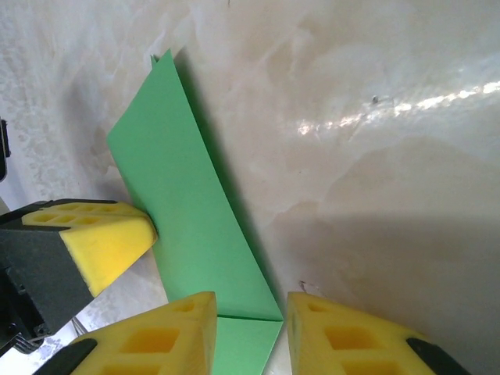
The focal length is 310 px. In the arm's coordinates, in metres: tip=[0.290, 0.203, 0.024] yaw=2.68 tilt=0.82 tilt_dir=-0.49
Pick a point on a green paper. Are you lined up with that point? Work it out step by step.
Green paper: pixel (157, 146)
Spot straight below the gripper: (285, 283)
Offset right in the picture: about -0.069 m
Offset up in the picture: about 0.034 m
Picture right, in the arm's axes = (cos(yaw), sin(yaw)) = (cos(2.68), sin(2.68)) = (-0.895, 0.445)
Picture up, in the arm's axes = (-sin(yaw), cos(yaw)) = (-0.445, -0.895)
Move = offset right * picture right + offset up * picture up = -0.069 * (-0.895, 0.445) + 0.034 * (-0.445, -0.895) = (0.047, -0.061) m
Target = tip + move = (0.290, 0.203) + (0.047, -0.061) = (0.337, 0.142) m
Distance to move = sqrt(0.047^2 + (-0.061)^2) = 0.077 m
Lined up (within 0.02 m)? 0.077 >= 0.02, so no
